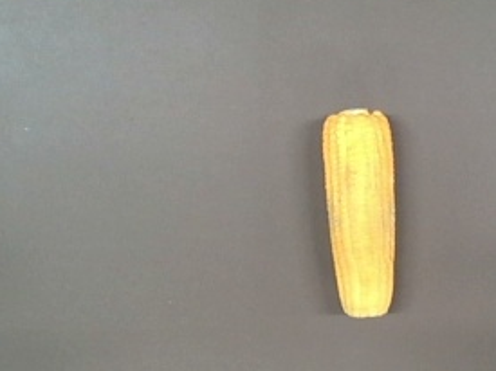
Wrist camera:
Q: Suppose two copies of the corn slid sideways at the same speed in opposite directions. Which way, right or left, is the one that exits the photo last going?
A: Left
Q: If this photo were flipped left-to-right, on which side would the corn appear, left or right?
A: Left
